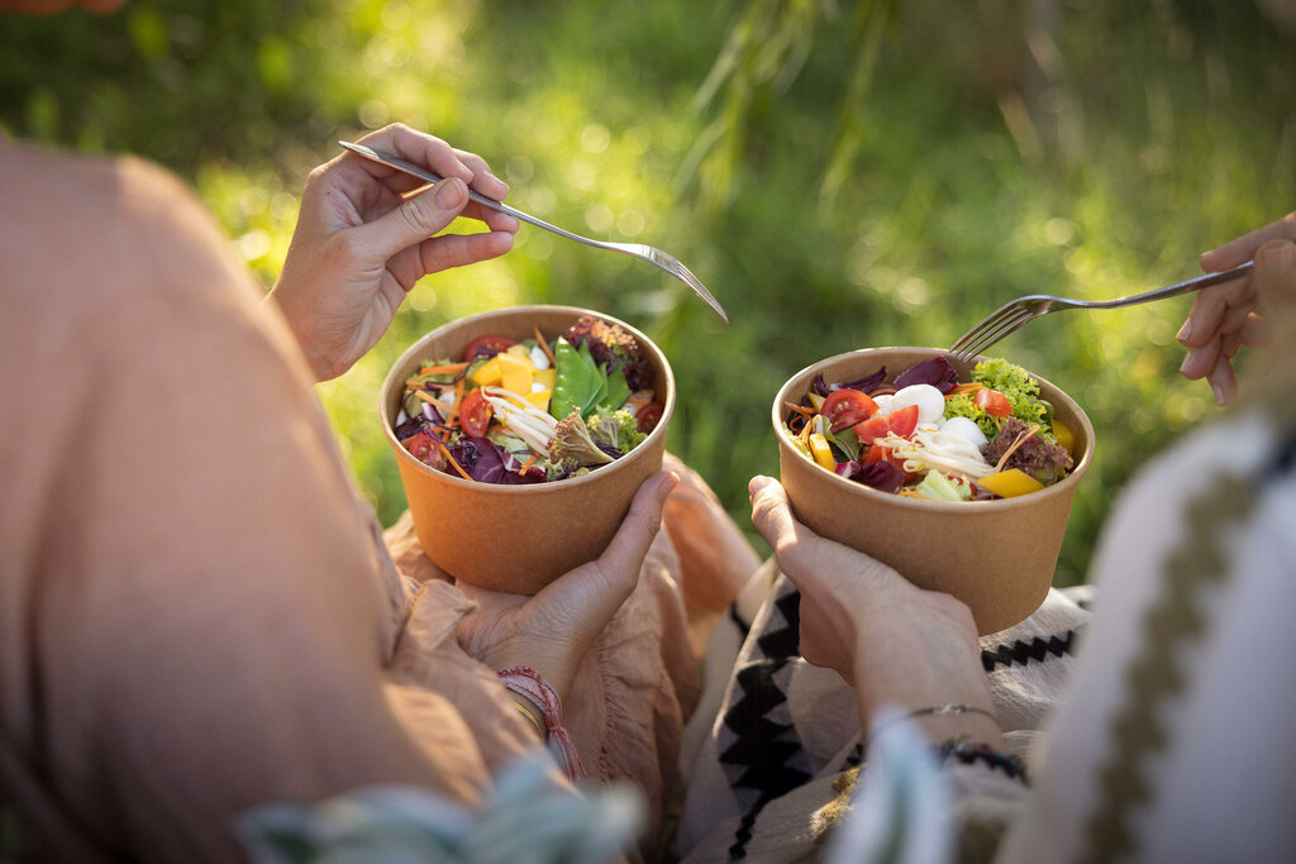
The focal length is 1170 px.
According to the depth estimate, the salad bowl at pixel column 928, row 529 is 19.5 inches from the camera.
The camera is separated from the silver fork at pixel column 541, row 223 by 23.4 inches.
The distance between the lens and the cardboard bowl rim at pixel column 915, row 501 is 19.2 inches.
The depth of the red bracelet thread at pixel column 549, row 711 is 21.0 inches.
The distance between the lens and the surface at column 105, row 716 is 14.0 inches.
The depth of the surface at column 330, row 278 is 23.1 inches.
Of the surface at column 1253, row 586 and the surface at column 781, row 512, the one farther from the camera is the surface at column 781, row 512.
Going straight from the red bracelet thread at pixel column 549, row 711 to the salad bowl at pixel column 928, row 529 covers 7.4 inches.
